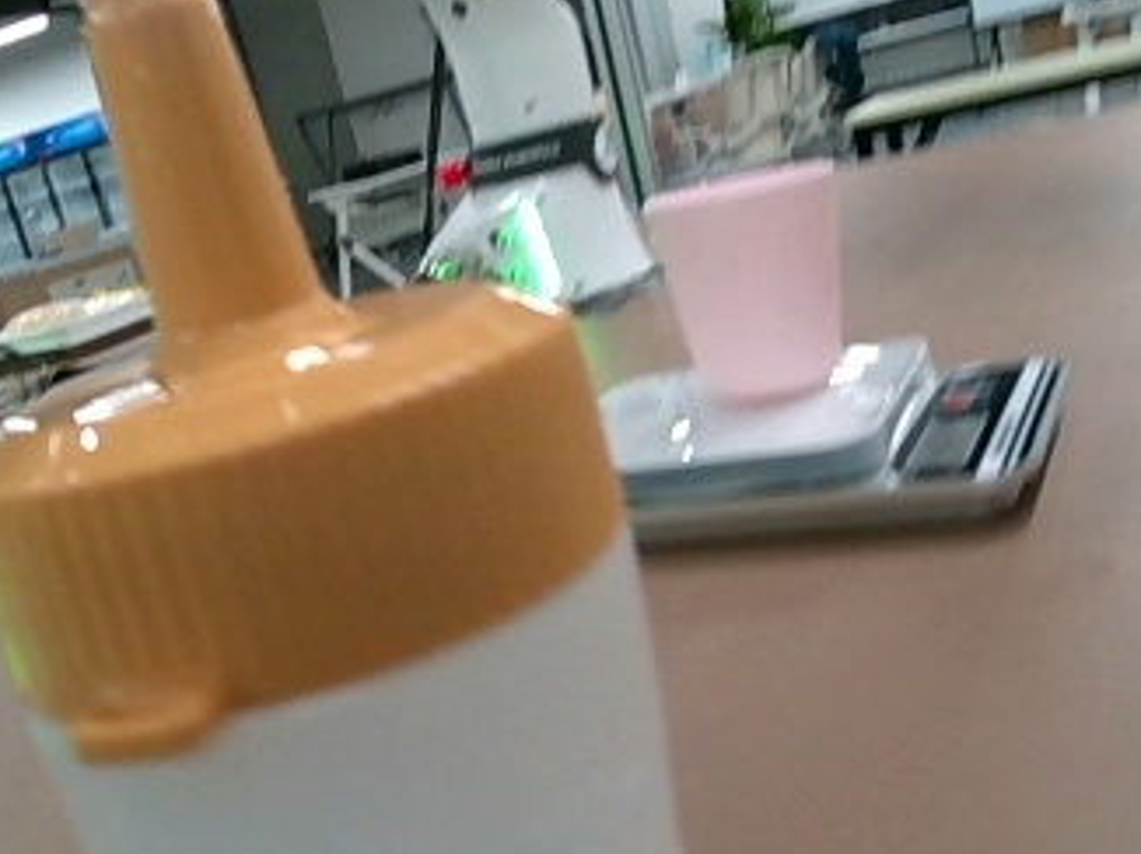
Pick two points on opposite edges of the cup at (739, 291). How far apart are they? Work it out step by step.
Actual span ≈ 6.5 cm
Edge pixels: (673, 304), (837, 272)
Span in the image = √((837 − 673)² + (304 − 272)²) = 167 px
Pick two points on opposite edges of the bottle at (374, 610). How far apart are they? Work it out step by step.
Actual span ≈ 5.8 cm
Edge pixels: (31, 703), (629, 542)
Span in the image = √((629 − 31)² + (703 − 542)²) = 619 px
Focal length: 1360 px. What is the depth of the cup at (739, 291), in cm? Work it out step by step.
Distance from the camera = focal length × actual span / span in the image = 1360 × 6.5 / 167 = 52.9 cm
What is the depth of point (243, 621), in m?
0.113
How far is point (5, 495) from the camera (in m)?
0.116
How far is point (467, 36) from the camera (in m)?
1.102
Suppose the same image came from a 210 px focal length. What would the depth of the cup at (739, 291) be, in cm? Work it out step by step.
Distance from the camera = focal length × actual span / span in the image = 210 × 6.5 / 167 = 8.2 cm
